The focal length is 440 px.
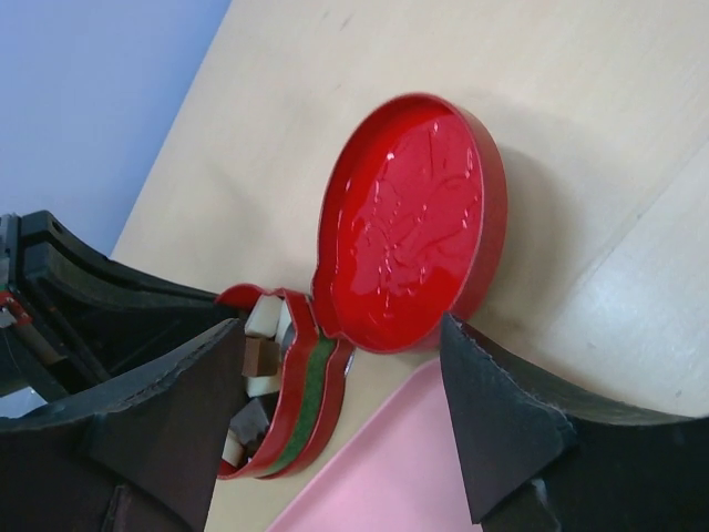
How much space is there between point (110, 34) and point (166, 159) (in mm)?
149

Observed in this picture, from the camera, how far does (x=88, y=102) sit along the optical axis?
0.529 metres

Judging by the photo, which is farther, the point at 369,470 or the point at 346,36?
the point at 346,36

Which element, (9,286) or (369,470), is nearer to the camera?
(9,286)

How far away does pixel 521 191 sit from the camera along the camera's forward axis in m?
0.193

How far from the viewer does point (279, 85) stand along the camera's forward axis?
1.221 ft

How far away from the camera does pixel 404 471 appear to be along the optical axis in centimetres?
19.7

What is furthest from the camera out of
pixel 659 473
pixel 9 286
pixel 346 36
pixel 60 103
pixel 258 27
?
pixel 60 103

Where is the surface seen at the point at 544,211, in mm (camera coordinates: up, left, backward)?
(24, -79, -183)

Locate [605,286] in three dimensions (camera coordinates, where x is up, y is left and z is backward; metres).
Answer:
(-0.006, -0.092, -0.160)

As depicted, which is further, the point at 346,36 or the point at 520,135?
the point at 346,36

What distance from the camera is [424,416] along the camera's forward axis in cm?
19.7

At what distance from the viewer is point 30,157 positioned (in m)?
0.534

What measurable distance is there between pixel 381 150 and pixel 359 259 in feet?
0.180

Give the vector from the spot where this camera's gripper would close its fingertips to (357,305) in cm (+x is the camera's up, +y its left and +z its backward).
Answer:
(0.2, -0.6, -6.6)

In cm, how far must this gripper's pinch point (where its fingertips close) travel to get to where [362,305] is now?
6.4

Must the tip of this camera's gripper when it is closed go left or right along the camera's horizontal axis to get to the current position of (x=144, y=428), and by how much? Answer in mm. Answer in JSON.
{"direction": "left", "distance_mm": 33}

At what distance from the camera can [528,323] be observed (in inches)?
6.94

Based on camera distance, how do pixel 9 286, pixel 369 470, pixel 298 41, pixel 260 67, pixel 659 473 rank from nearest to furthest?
pixel 659 473
pixel 9 286
pixel 369 470
pixel 298 41
pixel 260 67

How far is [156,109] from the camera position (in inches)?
22.30

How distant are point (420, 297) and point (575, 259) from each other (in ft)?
0.204

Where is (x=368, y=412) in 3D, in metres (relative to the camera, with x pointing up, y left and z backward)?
(-0.073, -0.006, -0.223)

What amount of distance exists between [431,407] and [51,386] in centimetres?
17.9

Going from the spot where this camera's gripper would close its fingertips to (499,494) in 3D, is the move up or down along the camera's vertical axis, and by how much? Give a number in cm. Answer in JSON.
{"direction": "down", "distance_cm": 2.7}

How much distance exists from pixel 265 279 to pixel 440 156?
0.175 m

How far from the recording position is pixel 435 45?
0.252m

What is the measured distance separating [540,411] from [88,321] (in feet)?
0.711
